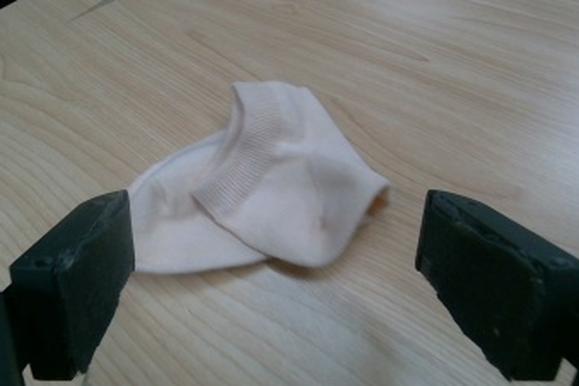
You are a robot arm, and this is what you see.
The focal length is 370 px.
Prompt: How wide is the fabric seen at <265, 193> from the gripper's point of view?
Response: About 0.104 metres.

